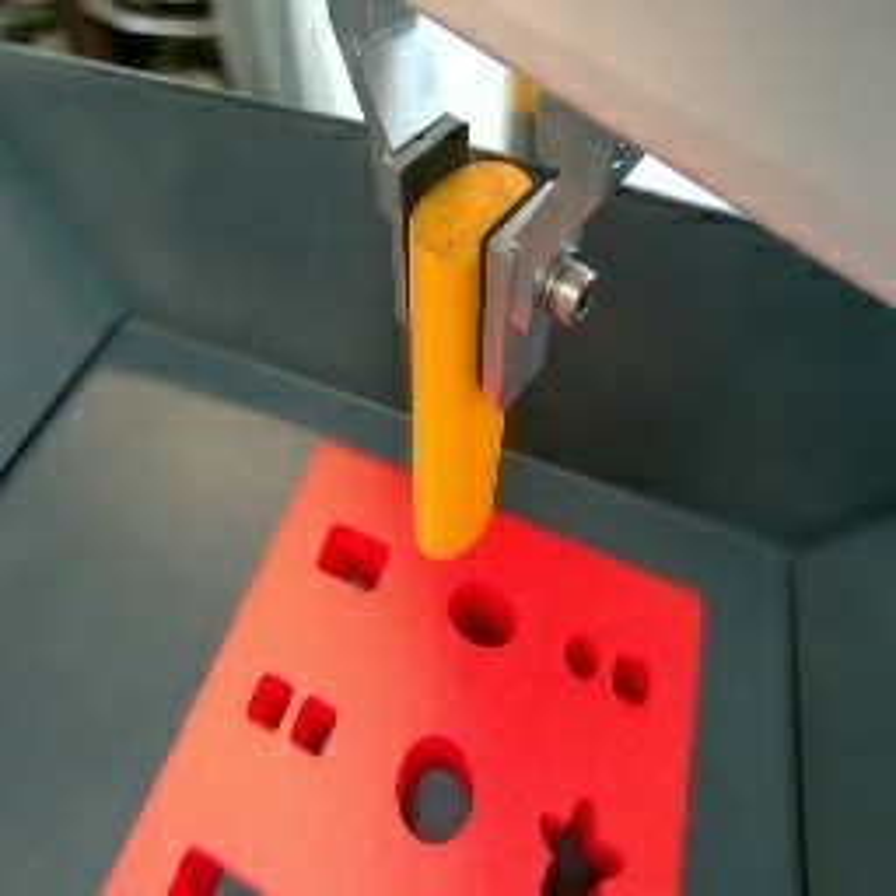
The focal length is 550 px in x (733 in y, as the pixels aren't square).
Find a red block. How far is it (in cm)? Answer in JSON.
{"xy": [551, 680], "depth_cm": 27.3}
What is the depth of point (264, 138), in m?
0.338
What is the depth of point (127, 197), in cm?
40.0
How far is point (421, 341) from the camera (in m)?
0.134
